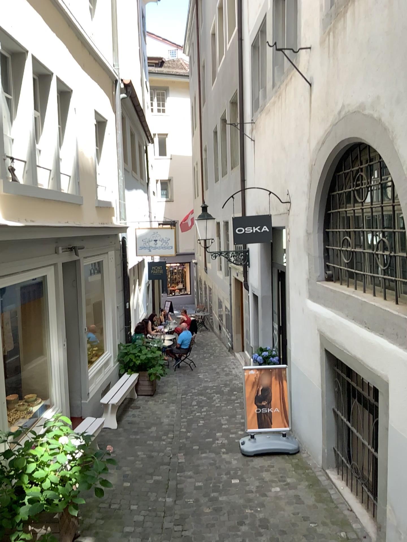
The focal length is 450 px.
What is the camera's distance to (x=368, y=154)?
4.19 metres

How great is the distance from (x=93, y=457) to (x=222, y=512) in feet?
4.76

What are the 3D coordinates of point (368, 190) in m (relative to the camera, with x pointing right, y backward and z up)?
(1.53, -4.21, 0.73)

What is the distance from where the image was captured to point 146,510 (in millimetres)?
4637

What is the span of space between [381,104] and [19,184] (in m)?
3.64

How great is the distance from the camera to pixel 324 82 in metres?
4.61

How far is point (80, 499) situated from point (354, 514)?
2655 millimetres

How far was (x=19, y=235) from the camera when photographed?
453 centimetres

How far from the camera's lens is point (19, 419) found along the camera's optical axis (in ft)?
15.7

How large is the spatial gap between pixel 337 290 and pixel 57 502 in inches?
131

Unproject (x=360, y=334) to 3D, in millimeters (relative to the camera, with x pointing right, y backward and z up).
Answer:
(1438, -4180, -601)

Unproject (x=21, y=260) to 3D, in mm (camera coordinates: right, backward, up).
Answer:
(-1984, -4914, 97)

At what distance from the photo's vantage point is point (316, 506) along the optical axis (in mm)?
4730

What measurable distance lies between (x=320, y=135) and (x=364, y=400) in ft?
8.80

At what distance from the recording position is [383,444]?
12.5ft

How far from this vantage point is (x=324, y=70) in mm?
4609

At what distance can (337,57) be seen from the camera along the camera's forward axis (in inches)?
168
